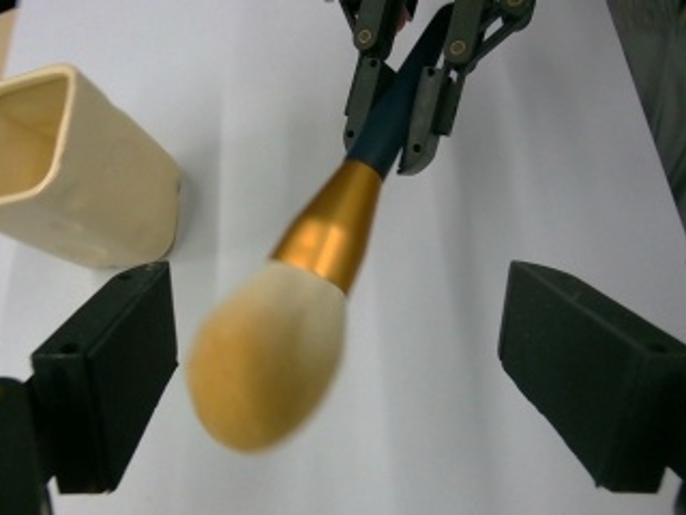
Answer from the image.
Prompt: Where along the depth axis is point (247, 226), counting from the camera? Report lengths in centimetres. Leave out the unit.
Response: 30.3

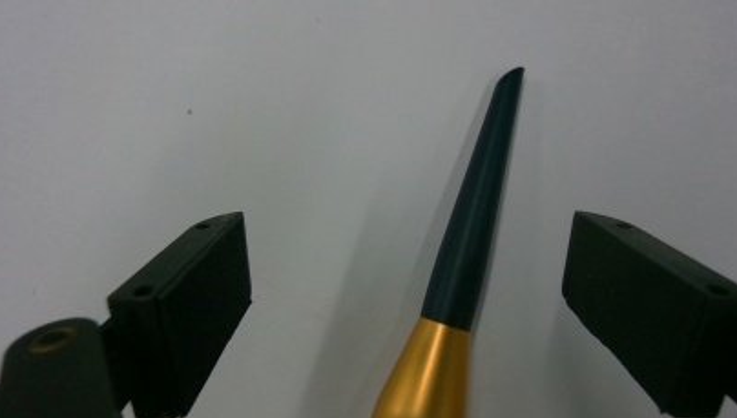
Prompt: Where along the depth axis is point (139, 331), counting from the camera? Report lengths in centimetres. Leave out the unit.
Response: 6.4

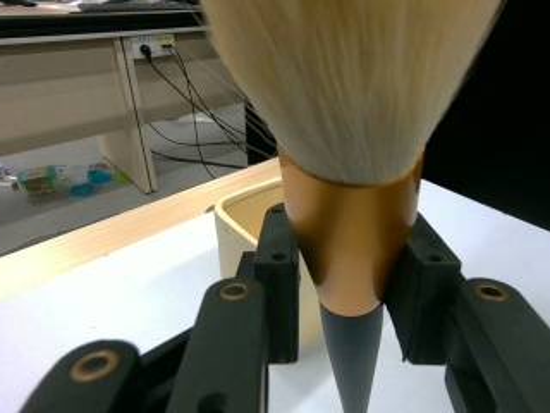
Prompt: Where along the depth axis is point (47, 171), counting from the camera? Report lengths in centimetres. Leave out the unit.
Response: 182.1

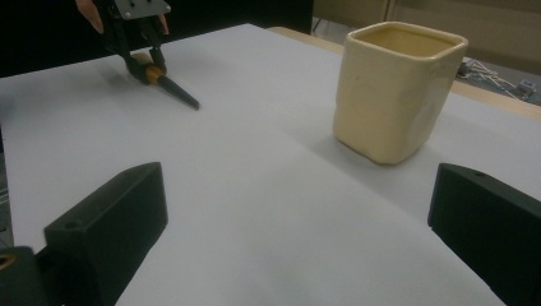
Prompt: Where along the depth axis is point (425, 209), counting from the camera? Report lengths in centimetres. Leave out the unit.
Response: 23.0

